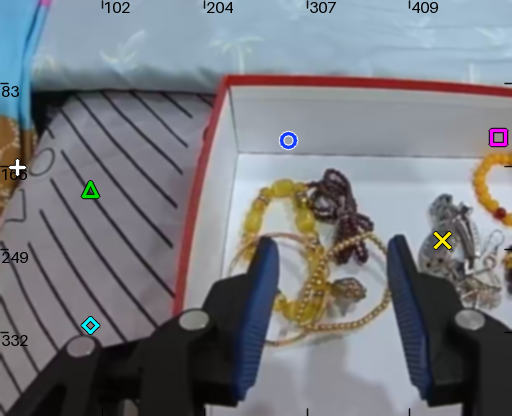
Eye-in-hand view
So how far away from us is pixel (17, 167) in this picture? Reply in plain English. The camera sees pixel (17, 167) at a depth of 282mm.
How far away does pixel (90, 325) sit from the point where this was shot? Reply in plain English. In camera coordinates, pixel (90, 325) has a depth of 198mm.
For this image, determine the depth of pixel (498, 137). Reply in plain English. Pixel (498, 137) is at a depth of 226mm.
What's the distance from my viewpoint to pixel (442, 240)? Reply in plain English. Pixel (442, 240) appears at a camera distance of 206mm.
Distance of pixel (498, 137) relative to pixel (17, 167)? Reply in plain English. A string stretched from pixel (17, 167) to pixel (498, 137) would measure 371mm.
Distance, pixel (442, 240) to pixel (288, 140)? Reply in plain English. Pixel (442, 240) and pixel (288, 140) sit about 115mm from each other.
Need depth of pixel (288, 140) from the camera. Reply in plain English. From where the picture was taken, pixel (288, 140) is about 248mm away.
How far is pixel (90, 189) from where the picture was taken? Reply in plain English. From the lens, pixel (90, 189) is about 250mm away.
